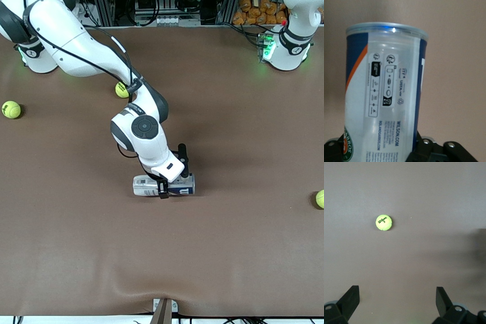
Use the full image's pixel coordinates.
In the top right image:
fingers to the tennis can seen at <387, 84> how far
0.090m
